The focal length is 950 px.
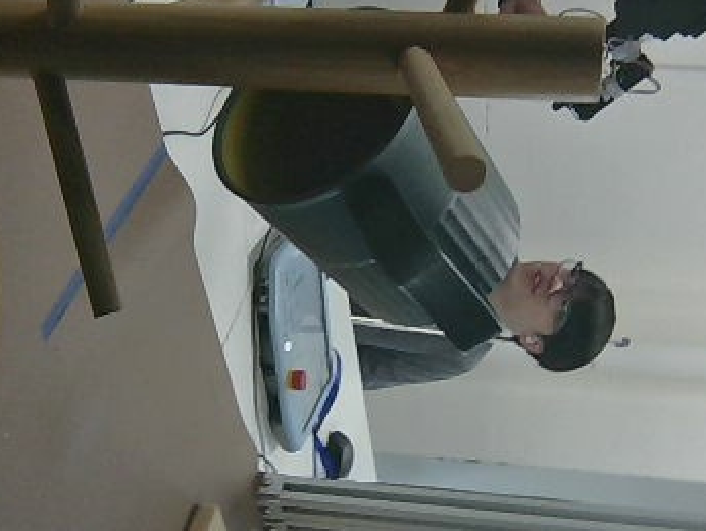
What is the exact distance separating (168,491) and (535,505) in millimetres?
342

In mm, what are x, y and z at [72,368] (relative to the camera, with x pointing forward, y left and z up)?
(569, 165, -61)

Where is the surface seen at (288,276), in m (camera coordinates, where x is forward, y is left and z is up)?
(1.251, 0.084, -0.015)

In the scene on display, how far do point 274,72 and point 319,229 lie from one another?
0.06 meters

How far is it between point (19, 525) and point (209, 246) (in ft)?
1.81

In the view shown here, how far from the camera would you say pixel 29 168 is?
0.52 meters

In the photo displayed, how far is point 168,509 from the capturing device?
2.336 feet

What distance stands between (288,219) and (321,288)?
1080 mm

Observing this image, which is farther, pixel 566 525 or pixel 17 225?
pixel 566 525

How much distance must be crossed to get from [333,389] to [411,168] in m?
1.17

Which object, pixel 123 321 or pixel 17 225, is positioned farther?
pixel 123 321

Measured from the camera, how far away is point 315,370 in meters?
1.38

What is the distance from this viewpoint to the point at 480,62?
0.27 metres

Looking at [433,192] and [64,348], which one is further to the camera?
[64,348]

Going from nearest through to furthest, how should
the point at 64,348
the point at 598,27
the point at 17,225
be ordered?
the point at 598,27 → the point at 17,225 → the point at 64,348

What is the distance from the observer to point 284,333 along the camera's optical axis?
123.5cm

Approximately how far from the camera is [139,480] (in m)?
0.66

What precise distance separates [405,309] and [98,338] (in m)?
0.30

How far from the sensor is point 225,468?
82.2 centimetres

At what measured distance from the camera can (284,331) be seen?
4.051 feet

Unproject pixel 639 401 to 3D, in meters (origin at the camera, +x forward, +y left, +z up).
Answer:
(2.789, -0.860, -0.407)

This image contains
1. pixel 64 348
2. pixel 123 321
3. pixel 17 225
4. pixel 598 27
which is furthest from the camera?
pixel 123 321

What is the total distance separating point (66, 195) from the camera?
1.007ft
